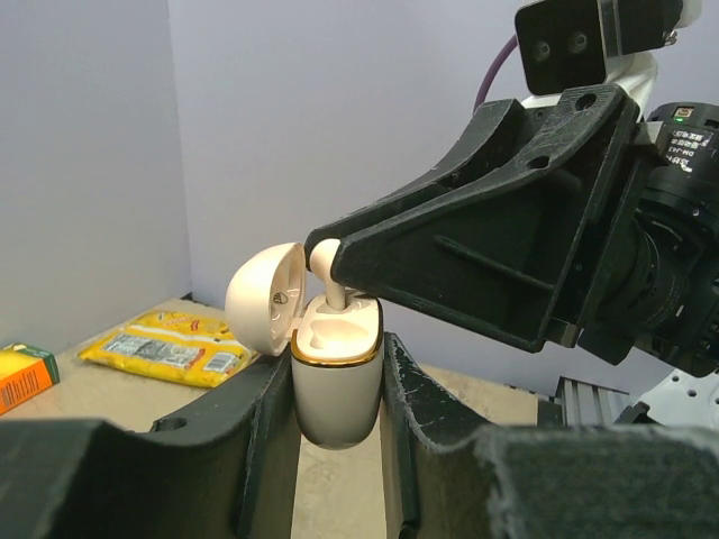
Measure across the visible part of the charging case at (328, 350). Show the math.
Real size ≈ 5.1 cm
Endpoints: (259, 253), (375, 416)
Apparent size = √((375 - 259)² + (416 - 253)²) = 200 px
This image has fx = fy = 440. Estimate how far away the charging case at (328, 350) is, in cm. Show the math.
Distance from the camera = focal length × real size / apparent size = 440 × 5.1 / 200 = 11.2 cm
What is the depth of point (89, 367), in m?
0.640
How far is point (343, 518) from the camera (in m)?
0.443
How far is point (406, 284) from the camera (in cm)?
13.7
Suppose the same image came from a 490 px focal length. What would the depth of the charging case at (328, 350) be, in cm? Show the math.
Distance from the camera = focal length × real size / apparent size = 490 × 5.1 / 200 = 12.5 cm
